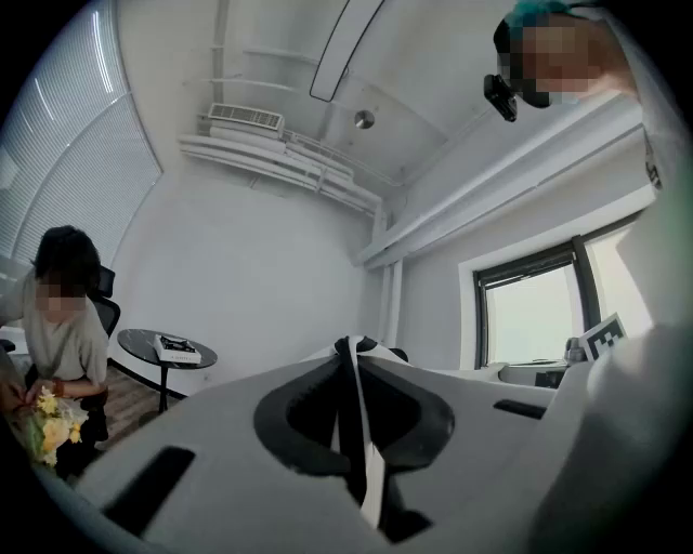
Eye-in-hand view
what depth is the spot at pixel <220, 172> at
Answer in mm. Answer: 1802 millimeters
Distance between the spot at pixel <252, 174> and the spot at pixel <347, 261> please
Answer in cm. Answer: 192.6 centimeters
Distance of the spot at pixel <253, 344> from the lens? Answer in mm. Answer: 1512 millimeters
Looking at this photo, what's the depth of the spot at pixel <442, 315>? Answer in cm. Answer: 132.1 centimeters
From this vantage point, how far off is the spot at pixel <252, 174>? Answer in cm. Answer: 201.0 centimeters
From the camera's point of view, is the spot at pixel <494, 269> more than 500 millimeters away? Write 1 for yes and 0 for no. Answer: 1
